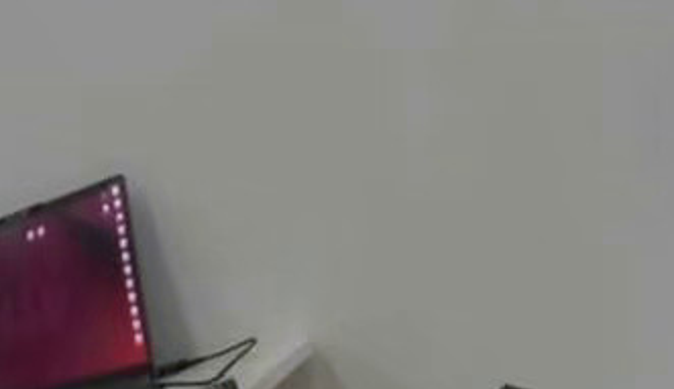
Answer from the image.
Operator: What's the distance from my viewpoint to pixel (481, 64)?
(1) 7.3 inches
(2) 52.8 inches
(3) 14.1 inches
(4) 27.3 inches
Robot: 4
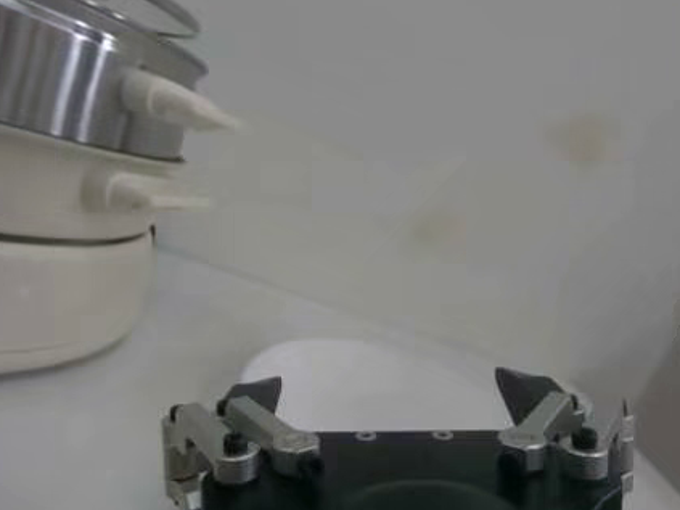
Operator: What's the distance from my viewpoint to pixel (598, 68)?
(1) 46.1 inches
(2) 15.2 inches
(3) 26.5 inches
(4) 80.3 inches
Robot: 3
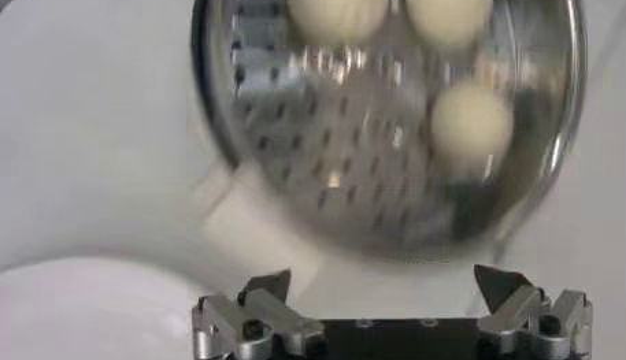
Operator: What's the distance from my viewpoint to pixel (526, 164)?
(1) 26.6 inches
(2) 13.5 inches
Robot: 2
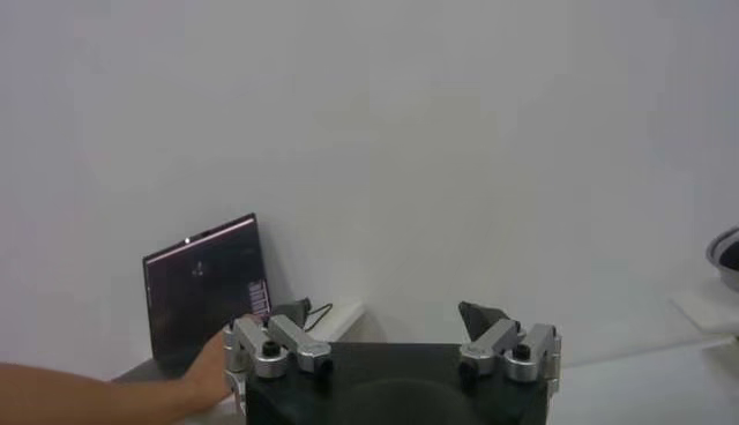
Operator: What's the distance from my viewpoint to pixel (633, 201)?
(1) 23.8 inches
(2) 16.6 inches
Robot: 1
